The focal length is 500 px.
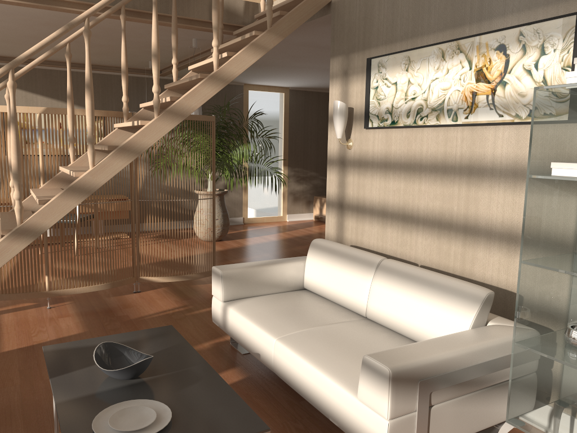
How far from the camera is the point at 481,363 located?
207 centimetres

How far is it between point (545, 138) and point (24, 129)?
3.68 meters

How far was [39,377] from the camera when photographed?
294 centimetres

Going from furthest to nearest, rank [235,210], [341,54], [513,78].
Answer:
1. [235,210]
2. [341,54]
3. [513,78]

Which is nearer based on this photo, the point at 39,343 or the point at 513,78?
the point at 513,78

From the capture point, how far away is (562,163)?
177 centimetres

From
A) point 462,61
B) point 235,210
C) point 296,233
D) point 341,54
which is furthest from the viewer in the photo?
point 235,210

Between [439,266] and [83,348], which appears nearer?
[83,348]

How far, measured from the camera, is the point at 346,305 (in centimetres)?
304

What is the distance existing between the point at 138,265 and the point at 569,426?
12.0 feet

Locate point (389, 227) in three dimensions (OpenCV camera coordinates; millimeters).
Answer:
(692, 76, 3436)

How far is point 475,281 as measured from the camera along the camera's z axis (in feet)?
9.29

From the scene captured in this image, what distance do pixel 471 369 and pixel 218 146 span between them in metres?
5.40

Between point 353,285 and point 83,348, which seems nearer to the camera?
point 83,348

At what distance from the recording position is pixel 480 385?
2.09 m

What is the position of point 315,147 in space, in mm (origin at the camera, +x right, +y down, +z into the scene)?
(511, -1279, 9337)

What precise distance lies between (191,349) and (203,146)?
4610 mm

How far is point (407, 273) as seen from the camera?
2.68 metres

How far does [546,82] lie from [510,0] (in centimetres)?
49

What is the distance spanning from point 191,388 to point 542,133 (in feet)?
5.83

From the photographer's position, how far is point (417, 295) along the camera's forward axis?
2574mm

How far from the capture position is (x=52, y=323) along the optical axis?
382cm

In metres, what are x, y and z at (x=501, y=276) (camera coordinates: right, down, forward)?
(1.14, 0.32, 2.68)
